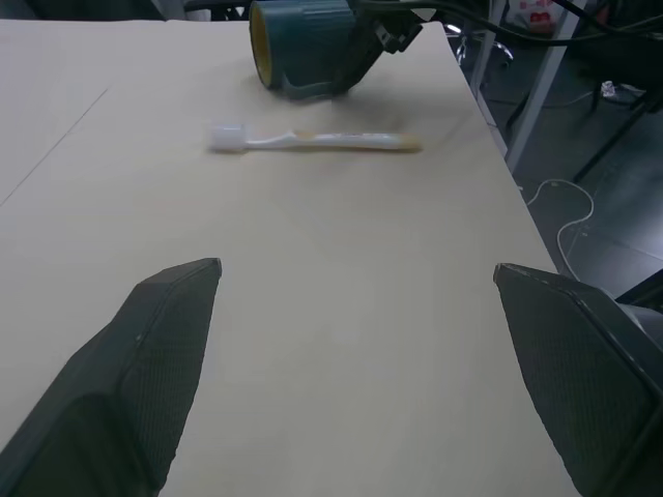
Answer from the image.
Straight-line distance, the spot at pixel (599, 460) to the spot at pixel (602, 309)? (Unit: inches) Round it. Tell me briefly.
Roughly 1 in in a straight line.

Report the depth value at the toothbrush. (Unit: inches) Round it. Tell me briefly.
14 in or so.

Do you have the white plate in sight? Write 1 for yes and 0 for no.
0

